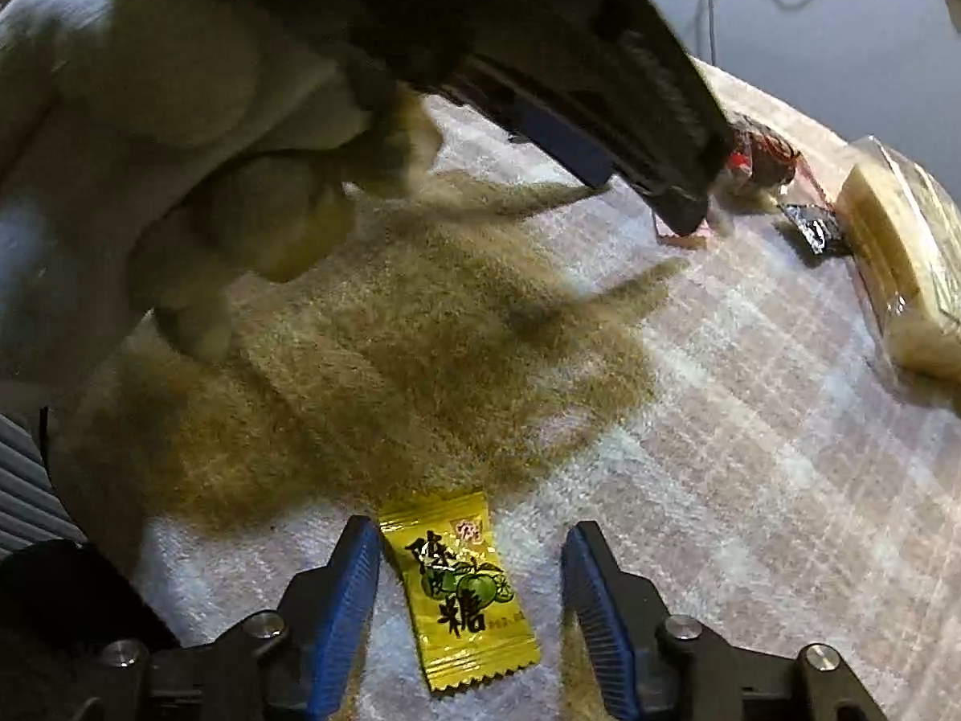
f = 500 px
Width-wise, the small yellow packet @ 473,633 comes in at 0.9 in.
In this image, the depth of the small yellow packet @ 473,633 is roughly 4.3 in.
